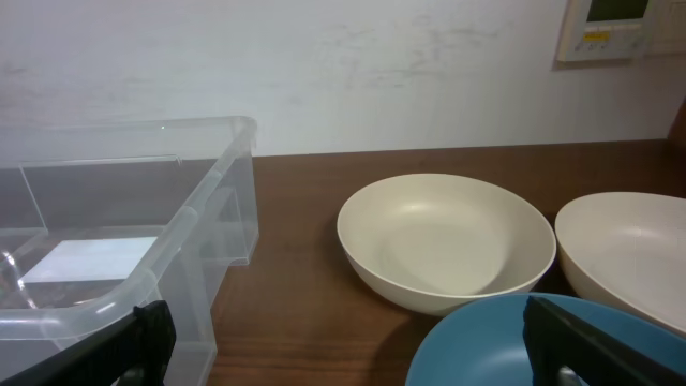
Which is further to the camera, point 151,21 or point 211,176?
point 151,21

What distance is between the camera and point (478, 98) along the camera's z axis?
568 millimetres

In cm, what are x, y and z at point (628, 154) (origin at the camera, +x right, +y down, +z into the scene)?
(46.1, -5.9, 55.0)

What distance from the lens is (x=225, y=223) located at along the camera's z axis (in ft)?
1.053

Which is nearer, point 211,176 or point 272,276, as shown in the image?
point 211,176

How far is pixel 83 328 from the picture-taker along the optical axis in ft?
0.492

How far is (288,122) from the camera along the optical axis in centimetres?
60.0

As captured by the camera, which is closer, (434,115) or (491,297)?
(491,297)

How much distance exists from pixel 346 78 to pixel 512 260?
0.369 m

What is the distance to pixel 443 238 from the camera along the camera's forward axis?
1.286 ft

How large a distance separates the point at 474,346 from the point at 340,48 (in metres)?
0.454

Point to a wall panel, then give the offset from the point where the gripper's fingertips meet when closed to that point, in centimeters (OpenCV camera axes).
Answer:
(621, 26), offset (40.8, -27.5, 40.5)

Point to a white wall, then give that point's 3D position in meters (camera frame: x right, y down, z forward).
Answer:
(321, 64), at (-0.030, -0.202, 0.553)

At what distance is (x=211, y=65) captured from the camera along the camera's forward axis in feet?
1.835

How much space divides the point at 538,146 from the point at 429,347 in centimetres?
50.2

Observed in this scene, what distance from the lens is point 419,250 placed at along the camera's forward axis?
1.234ft

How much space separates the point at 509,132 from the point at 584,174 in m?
0.135

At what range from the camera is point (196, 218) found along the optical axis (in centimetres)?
21.9

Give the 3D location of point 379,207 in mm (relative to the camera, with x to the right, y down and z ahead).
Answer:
(48, 19, 413)
